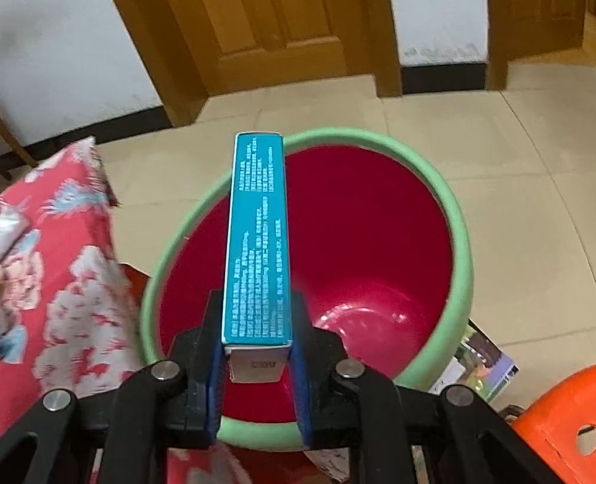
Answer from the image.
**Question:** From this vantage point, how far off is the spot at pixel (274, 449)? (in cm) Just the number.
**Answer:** 16.9

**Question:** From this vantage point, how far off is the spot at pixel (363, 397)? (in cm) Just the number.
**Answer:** 7.2

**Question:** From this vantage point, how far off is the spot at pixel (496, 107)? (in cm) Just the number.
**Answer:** 111.6

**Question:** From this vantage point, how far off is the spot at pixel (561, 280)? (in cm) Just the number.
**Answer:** 69.6

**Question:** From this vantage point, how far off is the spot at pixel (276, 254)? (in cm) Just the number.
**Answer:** 11.1

